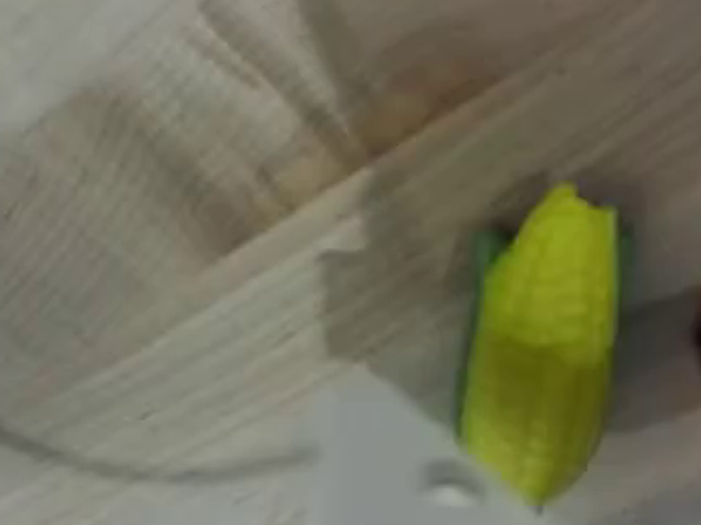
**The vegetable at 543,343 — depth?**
159 millimetres

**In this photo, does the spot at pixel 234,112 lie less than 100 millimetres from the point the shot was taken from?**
no

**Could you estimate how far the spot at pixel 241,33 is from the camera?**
165 millimetres

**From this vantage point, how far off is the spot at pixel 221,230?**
184 millimetres

